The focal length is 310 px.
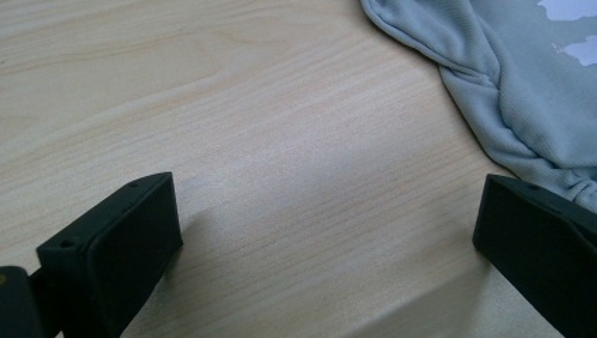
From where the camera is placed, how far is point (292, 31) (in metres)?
0.137

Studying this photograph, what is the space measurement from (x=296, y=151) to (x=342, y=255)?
0.130 ft

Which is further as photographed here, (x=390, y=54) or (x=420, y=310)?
(x=390, y=54)

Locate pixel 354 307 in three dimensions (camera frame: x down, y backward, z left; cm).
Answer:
(4.0, -8.8, -1.6)

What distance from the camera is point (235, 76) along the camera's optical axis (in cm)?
12.6

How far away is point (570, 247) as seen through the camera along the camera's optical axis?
5.8 centimetres

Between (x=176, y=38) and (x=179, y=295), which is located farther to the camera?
(x=176, y=38)

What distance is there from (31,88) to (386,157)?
144mm

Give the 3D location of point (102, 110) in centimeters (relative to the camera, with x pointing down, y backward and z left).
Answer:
(-2.3, -11.9, 7.7)

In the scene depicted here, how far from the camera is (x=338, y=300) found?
0.293 feet

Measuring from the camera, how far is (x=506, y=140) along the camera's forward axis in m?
0.104

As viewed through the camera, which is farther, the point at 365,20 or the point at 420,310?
the point at 365,20

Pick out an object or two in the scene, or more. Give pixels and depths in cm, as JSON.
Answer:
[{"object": "hem", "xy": [494, 134], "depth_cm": 10.6}]

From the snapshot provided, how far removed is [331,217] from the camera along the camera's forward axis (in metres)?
0.100

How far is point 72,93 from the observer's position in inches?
4.83

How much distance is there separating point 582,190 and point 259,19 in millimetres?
139

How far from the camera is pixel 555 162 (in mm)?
98

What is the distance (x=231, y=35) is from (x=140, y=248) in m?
0.102
